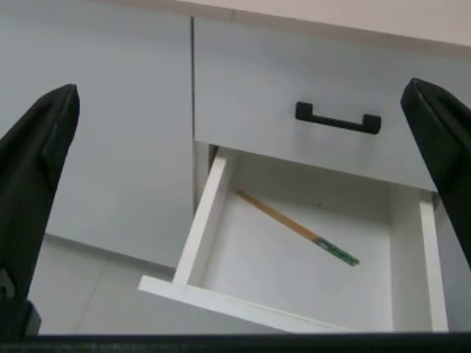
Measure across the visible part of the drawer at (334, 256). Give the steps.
Physical span ≈ 33.1 cm
Endpoints: (193, 227), (440, 278)
Span in pixels = √((440 − 193)² + (278 − 227)²) = 252 px
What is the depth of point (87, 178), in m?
0.761
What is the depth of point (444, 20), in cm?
44.5
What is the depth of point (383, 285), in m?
0.670
